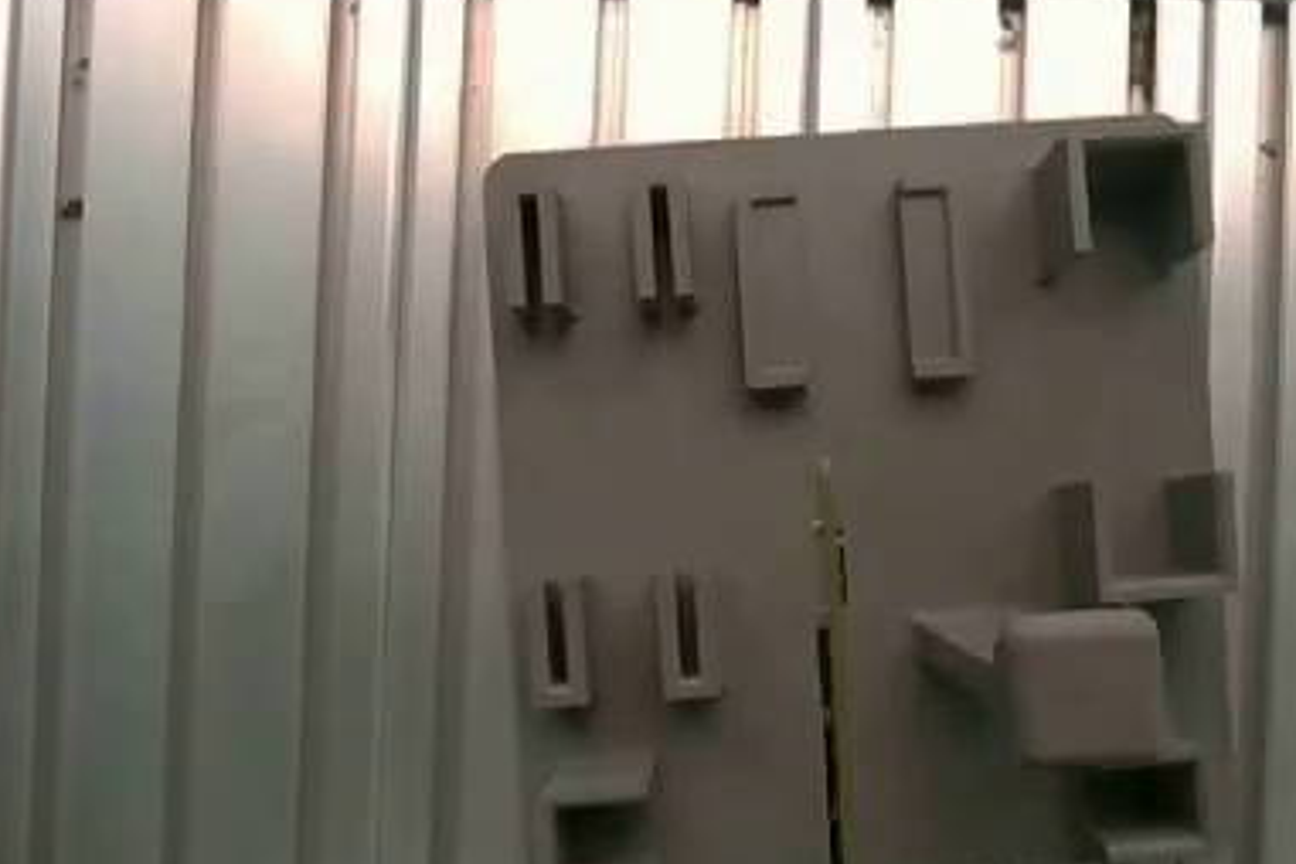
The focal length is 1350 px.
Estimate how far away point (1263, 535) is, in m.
0.40
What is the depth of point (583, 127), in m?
0.40
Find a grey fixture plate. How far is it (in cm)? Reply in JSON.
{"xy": [960, 314], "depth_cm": 38.1}
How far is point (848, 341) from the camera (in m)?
0.39
